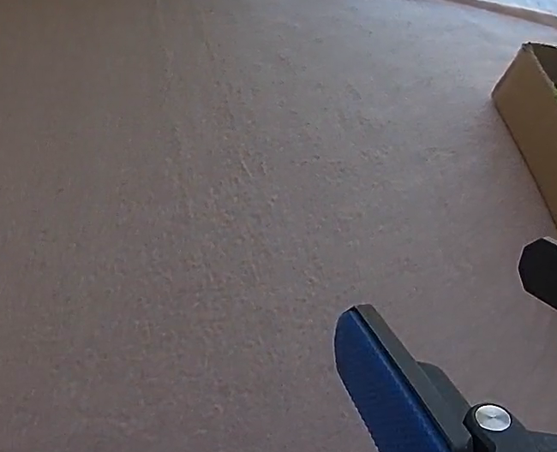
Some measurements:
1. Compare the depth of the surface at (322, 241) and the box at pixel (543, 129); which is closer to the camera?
surface at (322, 241)
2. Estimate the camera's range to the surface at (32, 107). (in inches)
11.8
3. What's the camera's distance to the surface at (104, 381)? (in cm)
23.5
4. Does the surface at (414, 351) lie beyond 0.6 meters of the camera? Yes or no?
No
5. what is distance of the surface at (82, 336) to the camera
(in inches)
9.5
